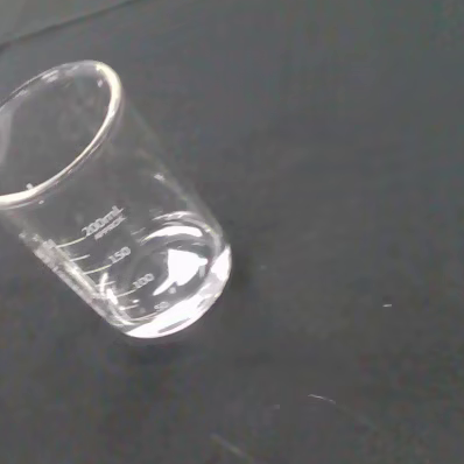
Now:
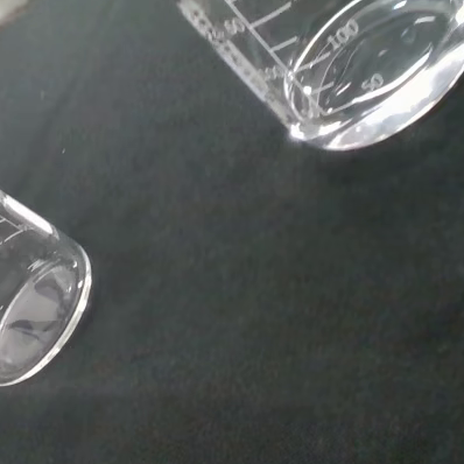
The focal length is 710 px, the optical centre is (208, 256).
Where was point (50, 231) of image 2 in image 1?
out of view
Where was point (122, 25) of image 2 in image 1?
out of view
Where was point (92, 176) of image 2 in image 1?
out of view
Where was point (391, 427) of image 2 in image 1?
out of view
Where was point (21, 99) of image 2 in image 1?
out of view
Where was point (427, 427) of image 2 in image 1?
out of view
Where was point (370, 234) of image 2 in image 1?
[159, 405]
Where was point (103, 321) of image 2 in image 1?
out of view
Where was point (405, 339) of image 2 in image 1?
out of view
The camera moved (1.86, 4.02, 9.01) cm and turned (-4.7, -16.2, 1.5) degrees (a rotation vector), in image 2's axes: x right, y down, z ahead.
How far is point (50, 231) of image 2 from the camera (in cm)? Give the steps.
Match in image 1: out of view, so can't triangulate
Estimated depth ≈ 26.1 cm
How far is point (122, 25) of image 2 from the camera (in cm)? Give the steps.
Match in image 1: out of view, so can't triangulate
Estimated depth ≈ 38.0 cm
